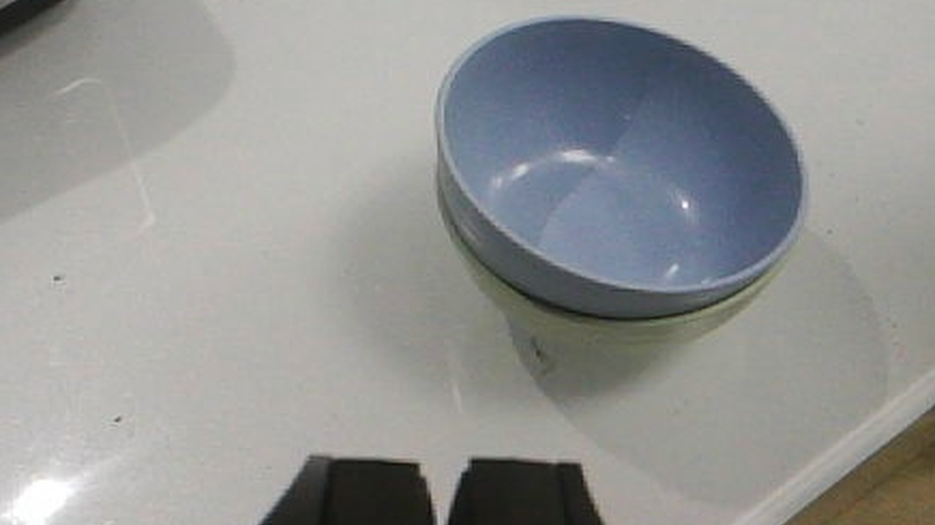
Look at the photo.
is the blue bowl over 20 cm wide
Answer yes or no. -> No.
Find the distance between the blue bowl and the camera. Reply in plain English. -> That's 43.6 cm.
